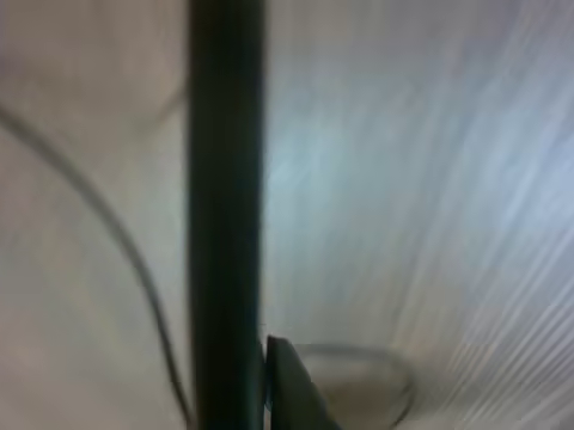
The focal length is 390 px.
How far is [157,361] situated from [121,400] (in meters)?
0.117

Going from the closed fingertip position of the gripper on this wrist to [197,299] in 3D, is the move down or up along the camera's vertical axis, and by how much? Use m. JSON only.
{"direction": "down", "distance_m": 0.022}

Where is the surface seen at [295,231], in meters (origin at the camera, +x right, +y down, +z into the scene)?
(0.004, 0.009, 0.207)

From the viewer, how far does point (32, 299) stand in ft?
0.886

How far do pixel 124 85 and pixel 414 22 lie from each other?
11.2 cm

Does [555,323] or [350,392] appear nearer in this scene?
[555,323]

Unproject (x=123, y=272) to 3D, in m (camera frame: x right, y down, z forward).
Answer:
(-0.104, 0.037, 0.241)

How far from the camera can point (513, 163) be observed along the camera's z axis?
171 mm

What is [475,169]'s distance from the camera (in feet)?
0.572

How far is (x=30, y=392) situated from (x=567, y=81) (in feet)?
1.689

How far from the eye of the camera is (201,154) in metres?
0.176

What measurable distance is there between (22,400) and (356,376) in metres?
0.377

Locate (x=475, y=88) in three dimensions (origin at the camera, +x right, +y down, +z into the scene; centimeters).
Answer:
(7.1, -4.8, 14.9)

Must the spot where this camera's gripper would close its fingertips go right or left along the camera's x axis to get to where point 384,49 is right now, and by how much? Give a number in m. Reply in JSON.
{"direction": "right", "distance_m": 0.040}

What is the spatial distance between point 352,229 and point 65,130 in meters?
0.146

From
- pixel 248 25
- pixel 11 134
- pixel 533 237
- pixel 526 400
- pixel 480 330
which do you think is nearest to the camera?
pixel 248 25

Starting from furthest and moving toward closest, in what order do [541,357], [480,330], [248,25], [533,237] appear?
[541,357]
[480,330]
[533,237]
[248,25]

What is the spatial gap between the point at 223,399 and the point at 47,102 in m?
0.155

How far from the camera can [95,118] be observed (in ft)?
0.542

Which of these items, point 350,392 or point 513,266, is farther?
point 350,392

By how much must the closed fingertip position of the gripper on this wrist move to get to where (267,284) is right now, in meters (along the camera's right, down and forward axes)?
(-0.008, 0.009, 0.148)

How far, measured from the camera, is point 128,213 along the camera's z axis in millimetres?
204

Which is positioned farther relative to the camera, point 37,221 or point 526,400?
point 526,400

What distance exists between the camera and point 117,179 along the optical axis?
0.188m

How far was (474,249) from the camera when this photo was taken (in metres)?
0.210

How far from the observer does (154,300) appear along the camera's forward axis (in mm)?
261

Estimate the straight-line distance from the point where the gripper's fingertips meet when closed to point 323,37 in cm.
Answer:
10.9
